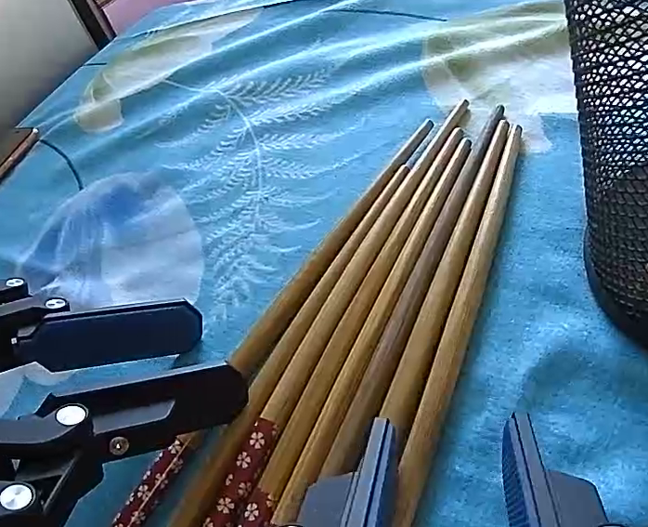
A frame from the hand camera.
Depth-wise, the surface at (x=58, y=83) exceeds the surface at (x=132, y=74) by 184 mm.
